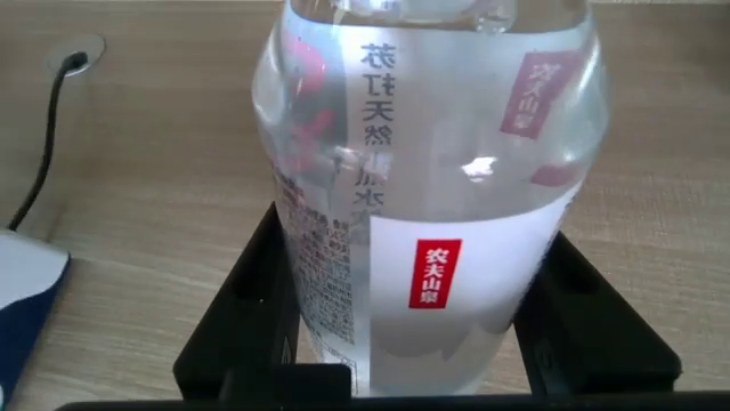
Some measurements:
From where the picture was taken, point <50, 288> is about twenty-two centimetres away.
